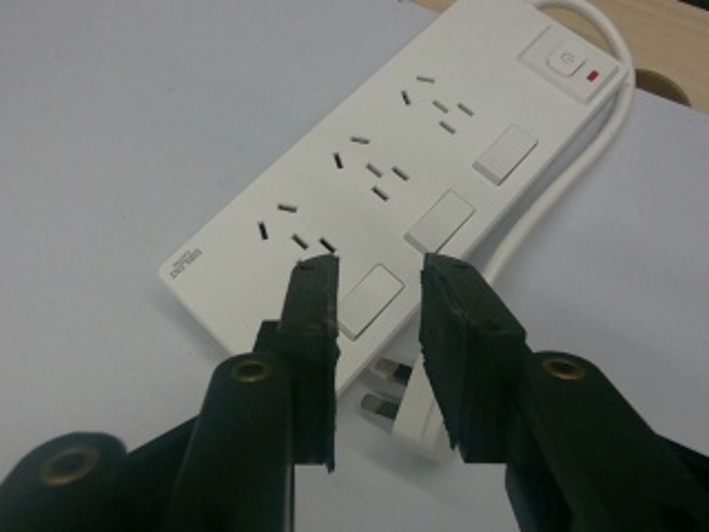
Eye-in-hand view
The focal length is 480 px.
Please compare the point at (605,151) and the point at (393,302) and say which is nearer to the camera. point at (393,302)
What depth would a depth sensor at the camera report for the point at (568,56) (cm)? 22
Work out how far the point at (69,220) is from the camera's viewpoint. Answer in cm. 22
